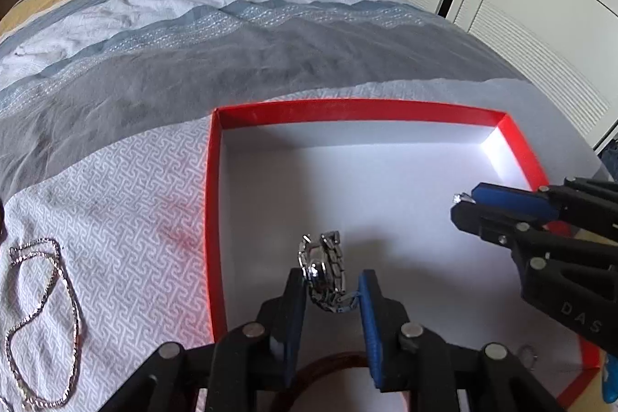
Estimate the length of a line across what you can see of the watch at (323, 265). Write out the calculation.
Actual size ~ 3.3 cm
Edge pixels: (316, 240), (338, 312)
Size in pixels = sqrt((338 - 316)**2 + (312 - 240)**2) = 75 px
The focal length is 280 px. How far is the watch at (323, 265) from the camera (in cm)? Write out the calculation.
Distance = focal length * actual size / size in pixels = 280 * 3.3 / 75 = 12.3 cm
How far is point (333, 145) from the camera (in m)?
0.18
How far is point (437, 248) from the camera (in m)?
0.16
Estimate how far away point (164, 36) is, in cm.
24.3
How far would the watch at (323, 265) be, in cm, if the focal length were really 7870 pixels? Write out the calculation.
Distance = focal length * actual size / size in pixels = 7870 * 3.3 / 75 = 346.3 cm
